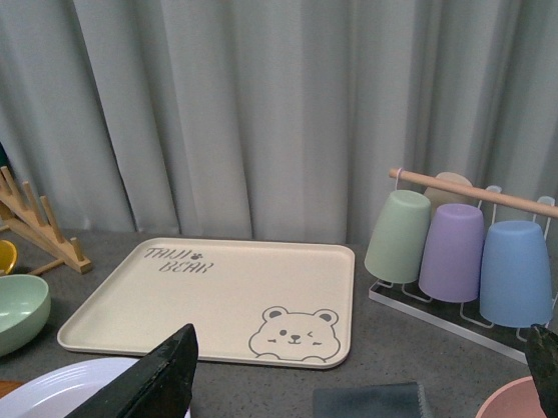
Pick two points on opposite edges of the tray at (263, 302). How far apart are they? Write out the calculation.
Real size ~ 38.0 cm
Edges: (94, 292), (351, 308)
Size in pixels = sqrt((351 - 94)**2 + (308 - 292)**2) = 257 px
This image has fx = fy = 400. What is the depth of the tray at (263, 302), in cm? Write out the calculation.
Depth = focal length * real size / size in pixels = 400 * 38.0 / 257 = 59.1 cm
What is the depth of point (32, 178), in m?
0.734
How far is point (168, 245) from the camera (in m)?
0.717
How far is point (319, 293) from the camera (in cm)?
59.8
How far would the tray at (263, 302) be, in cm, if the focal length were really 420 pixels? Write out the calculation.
Depth = focal length * real size / size in pixels = 420 * 38.0 / 257 = 62.1 cm
